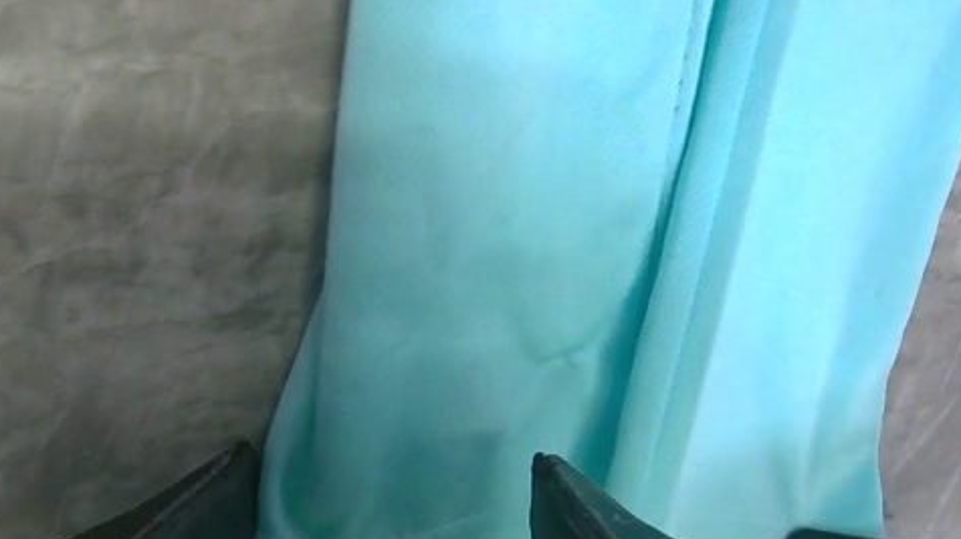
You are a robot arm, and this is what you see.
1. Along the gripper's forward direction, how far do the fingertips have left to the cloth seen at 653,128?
0.070 m
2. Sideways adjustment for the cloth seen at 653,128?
right 0.056 m
